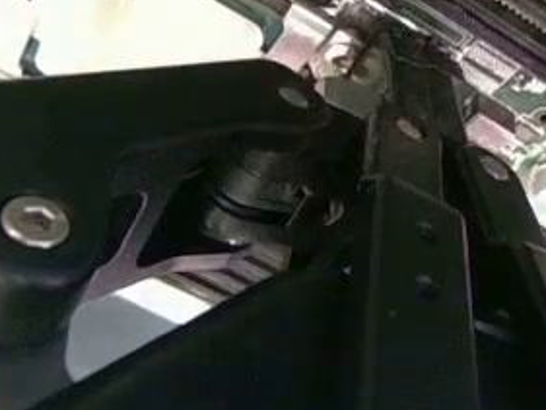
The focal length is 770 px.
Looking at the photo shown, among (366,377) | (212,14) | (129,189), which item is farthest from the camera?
(212,14)

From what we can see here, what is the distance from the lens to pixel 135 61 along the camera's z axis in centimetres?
16.3

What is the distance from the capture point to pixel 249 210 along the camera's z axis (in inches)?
4.30

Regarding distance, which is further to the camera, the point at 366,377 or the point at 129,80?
the point at 129,80

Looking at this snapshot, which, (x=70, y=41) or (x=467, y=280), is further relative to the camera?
(x=70, y=41)

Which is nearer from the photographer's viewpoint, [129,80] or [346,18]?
[129,80]

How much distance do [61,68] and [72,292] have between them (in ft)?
0.353

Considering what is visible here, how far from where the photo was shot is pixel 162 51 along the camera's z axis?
0.520ft

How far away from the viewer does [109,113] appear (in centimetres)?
9.0

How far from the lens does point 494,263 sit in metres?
0.102

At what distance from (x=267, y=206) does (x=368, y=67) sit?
2.01 inches

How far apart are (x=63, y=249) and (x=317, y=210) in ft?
0.160

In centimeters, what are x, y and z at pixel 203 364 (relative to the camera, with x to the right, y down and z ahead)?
(-0.6, 1.4, 7.2)

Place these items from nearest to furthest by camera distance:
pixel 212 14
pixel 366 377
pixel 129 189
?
1. pixel 366 377
2. pixel 129 189
3. pixel 212 14

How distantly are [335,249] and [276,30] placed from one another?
67 mm

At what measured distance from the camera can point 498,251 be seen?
0.101 metres

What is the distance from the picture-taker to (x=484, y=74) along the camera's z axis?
15.4 centimetres

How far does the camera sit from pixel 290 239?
0.365ft

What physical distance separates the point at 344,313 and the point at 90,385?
27mm

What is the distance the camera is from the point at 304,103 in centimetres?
11.3

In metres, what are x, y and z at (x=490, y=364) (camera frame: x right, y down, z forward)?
(0.024, 0.018, 0.087)

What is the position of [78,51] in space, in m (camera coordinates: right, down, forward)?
(-0.041, -0.032, 0.164)

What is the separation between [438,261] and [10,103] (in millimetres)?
49
